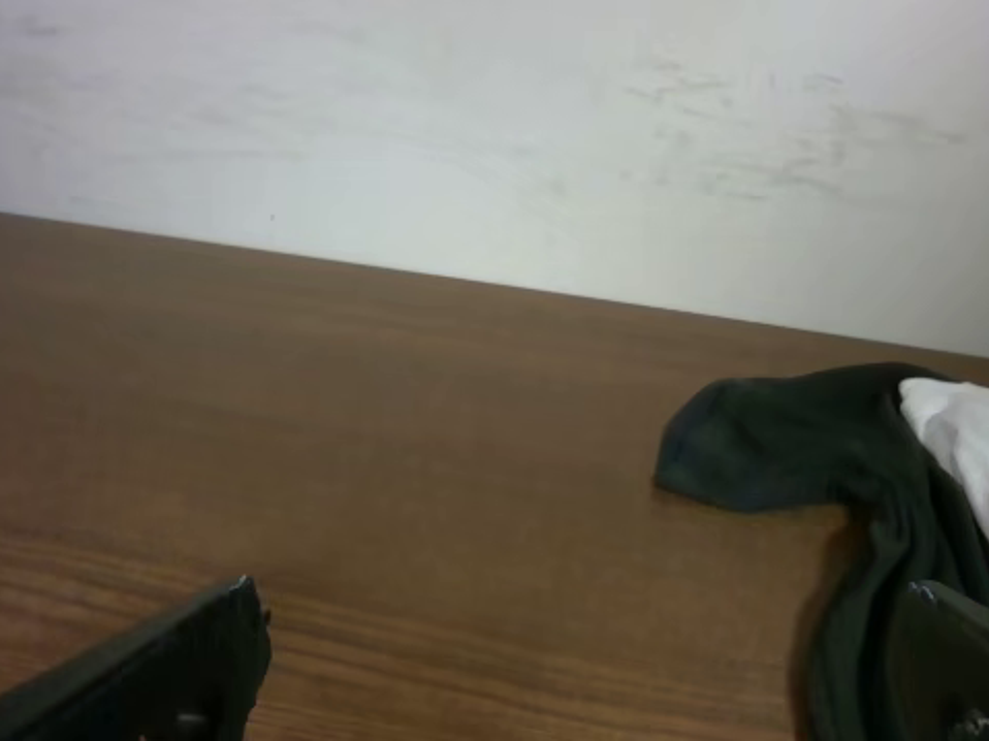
Q1. how far the dark green garment at 802,440 from gripper fingers
Answer in m.
A1. 0.363 m

